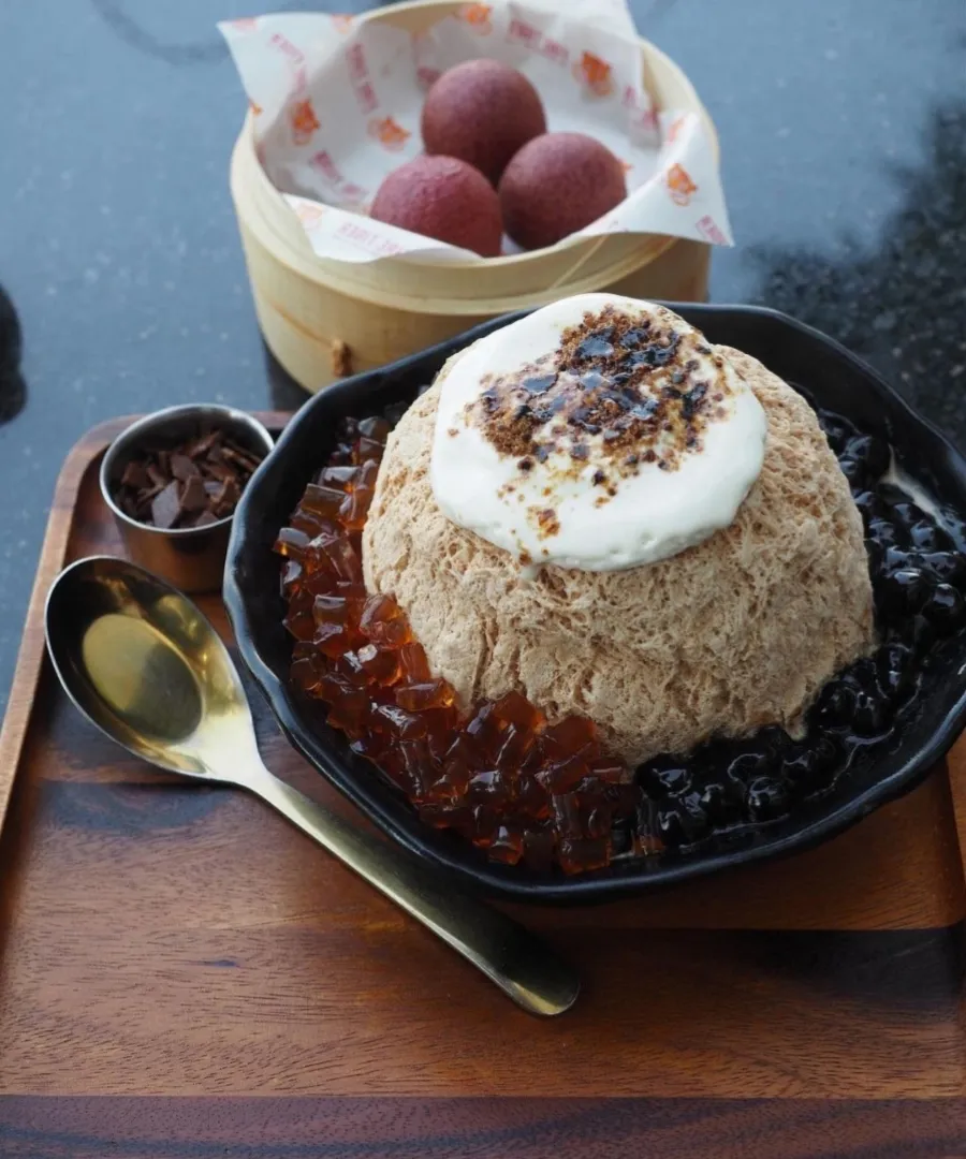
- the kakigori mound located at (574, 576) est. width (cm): 14.7
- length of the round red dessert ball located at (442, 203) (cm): 4.2
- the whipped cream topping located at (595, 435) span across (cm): 8.5
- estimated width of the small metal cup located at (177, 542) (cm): 5.5
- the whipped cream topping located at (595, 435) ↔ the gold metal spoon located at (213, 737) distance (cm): 15.1
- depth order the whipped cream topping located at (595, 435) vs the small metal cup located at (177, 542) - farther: small metal cup
